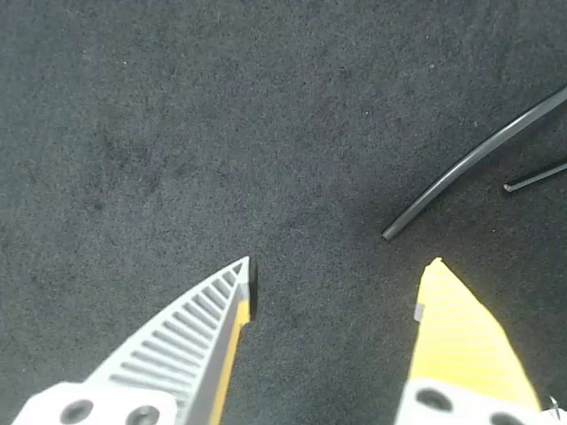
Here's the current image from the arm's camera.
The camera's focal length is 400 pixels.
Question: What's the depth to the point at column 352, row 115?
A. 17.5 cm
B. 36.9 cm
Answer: A. 17.5 cm

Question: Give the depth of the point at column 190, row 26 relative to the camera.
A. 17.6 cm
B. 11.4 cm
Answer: A. 17.6 cm

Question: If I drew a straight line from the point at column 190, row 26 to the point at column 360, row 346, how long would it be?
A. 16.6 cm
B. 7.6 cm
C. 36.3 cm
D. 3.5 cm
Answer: A. 16.6 cm

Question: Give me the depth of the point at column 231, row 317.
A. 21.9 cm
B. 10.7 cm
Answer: B. 10.7 cm

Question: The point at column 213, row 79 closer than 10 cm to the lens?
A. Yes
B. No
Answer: B. No

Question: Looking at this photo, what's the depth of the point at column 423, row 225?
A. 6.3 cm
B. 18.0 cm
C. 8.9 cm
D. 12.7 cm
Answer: B. 18.0 cm

